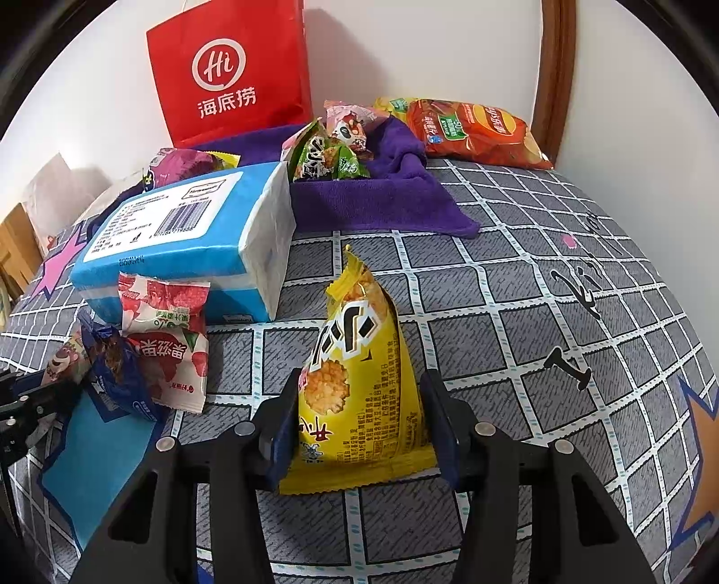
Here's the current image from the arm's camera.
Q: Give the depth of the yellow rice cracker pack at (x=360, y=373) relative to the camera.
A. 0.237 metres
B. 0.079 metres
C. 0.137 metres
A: B
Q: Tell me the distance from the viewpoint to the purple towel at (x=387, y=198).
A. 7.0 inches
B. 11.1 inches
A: A
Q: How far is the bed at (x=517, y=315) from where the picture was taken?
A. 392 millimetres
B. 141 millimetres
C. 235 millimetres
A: B
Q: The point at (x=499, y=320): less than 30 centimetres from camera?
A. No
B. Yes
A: B
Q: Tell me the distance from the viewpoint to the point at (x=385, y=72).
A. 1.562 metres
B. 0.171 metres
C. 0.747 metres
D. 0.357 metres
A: D
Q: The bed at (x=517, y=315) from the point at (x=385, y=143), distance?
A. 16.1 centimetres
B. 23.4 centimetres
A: B
